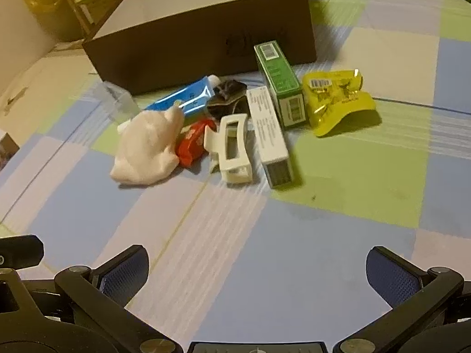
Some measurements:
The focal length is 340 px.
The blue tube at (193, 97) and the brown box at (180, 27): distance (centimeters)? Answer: Approximately 10.1cm.
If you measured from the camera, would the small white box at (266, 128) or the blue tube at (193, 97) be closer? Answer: The small white box.
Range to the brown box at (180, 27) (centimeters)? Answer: Approximately 43.3cm.
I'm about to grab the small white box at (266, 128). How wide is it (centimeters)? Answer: Approximately 2.8cm.
